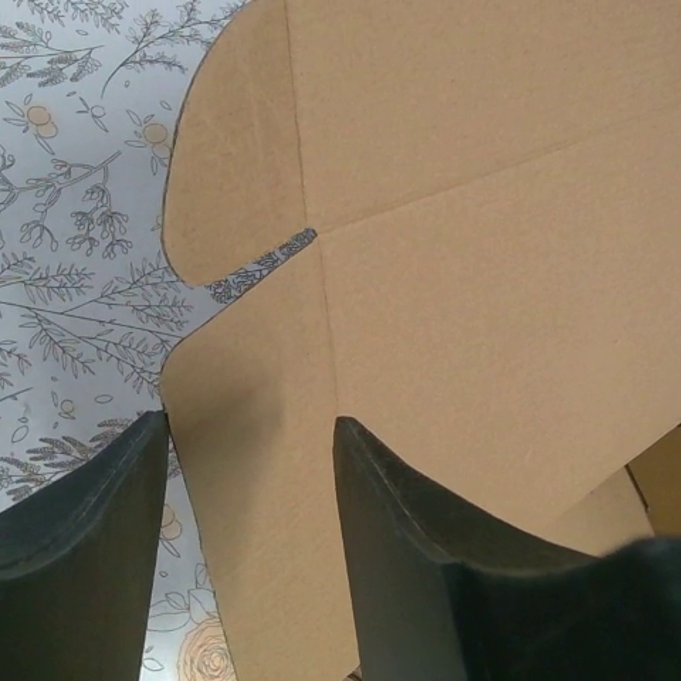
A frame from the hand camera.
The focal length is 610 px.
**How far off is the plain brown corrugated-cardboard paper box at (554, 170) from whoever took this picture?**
20.8 cm

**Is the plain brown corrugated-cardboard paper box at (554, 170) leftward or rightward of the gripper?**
Right

